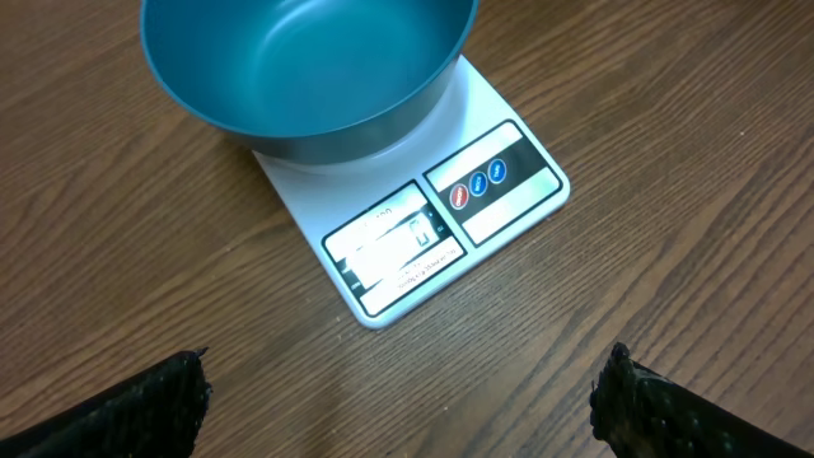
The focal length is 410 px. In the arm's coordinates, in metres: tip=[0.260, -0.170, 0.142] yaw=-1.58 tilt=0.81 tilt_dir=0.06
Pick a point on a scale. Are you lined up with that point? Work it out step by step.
Scale: pixel (408, 211)
Going straight down, the gripper lands at: (426, 380)
Error right in the picture: about -0.009 m
Error up in the picture: about 0.095 m
Picture right, in the arm's axes = (cos(yaw), sin(yaw)) = (cos(-1.58), sin(-1.58)) = (-0.009, -1.000)
Picture up, in the arm's axes = (-sin(yaw), cos(yaw)) = (1.000, -0.009)
Move = error right * picture right + error up * picture up = -0.009 * (-0.009, -1.000) + 0.095 * (1.000, -0.009) = (0.095, 0.008) m
New position = tip + move = (0.260, -0.170) + (0.095, 0.008) = (0.355, -0.162) m
Length of the move = sqrt(0.095^2 + 0.008^2) = 0.095 m
Lined up (within 0.02 m)? 0.095 >= 0.02, so no
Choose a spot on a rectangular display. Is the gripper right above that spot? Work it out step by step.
Rectangular display: pixel (394, 247)
Going straight down, the gripper lands at: (426, 380)
Error right in the picture: about -0.018 m
Error up in the picture: about 0.074 m
Picture right, in the arm's axes = (cos(yaw), sin(yaw)) = (cos(-1.58), sin(-1.58)) = (-0.009, -1.000)
Picture up, in the arm's axes = (-sin(yaw), cos(yaw)) = (1.000, -0.009)
Move = error right * picture right + error up * picture up = -0.018 * (-0.009, -1.000) + 0.074 * (1.000, -0.009) = (0.074, 0.017) m
New position = tip + move = (0.260, -0.170) + (0.074, 0.017) = (0.334, -0.153) m
Length of the move = sqrt(0.074^2 + 0.017^2) = 0.076 m
Lined up (within 0.02 m)? 0.076 >= 0.02, so no
